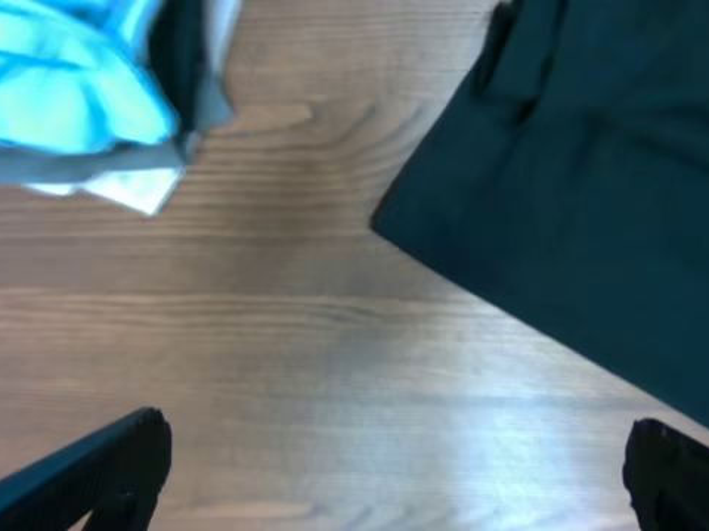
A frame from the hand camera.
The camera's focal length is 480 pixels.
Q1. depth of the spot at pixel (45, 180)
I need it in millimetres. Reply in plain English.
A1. Roughly 299 mm from the viewpoint.

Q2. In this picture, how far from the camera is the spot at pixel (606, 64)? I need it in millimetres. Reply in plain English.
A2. It's about 259 mm away.

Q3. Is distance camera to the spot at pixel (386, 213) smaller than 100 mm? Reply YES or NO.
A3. NO

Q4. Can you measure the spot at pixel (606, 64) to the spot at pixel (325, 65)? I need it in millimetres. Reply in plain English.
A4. About 164 mm.

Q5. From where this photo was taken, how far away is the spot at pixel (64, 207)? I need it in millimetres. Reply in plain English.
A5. The depth is 340 mm.

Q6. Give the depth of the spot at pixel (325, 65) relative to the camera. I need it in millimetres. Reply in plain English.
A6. 294 mm.

